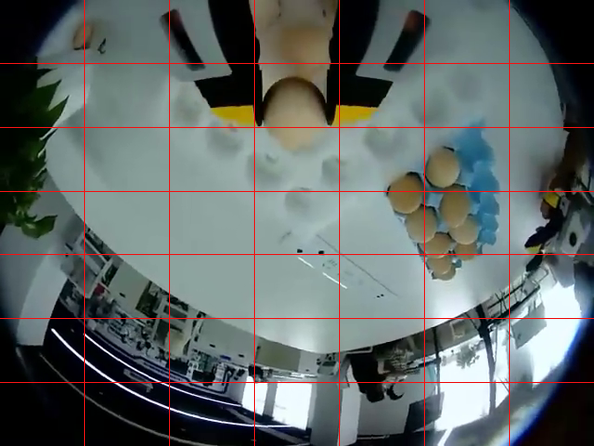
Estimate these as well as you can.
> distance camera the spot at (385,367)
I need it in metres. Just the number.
1.678
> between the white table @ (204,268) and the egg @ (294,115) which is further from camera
white table
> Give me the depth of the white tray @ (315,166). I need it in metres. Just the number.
0.176
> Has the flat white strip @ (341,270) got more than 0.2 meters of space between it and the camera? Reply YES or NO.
YES.
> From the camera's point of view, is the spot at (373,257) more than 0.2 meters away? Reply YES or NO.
YES.
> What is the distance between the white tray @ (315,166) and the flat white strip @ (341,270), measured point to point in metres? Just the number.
0.214
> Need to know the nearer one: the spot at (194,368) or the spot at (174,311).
spot at (174,311)
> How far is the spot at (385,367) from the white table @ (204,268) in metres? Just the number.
2.560
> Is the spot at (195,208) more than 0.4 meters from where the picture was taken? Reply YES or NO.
NO.
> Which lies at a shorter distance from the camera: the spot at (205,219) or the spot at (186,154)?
spot at (186,154)
